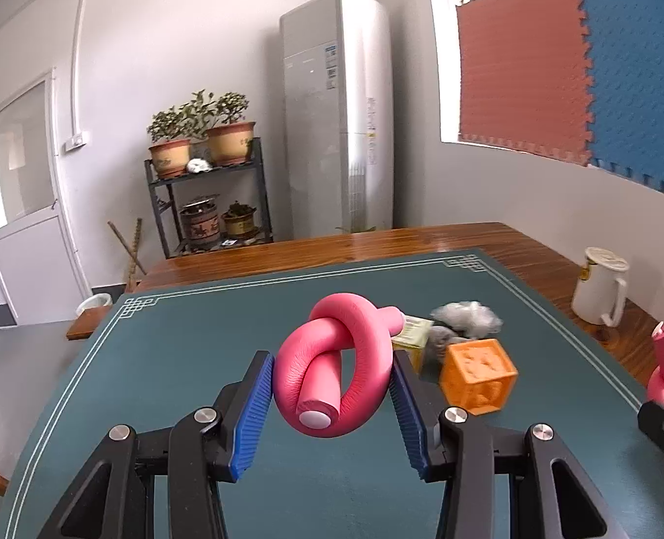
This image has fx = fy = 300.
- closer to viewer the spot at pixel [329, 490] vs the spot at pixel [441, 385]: The spot at pixel [329, 490]
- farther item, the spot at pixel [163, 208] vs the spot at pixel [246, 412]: The spot at pixel [163, 208]
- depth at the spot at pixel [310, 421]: 9cm
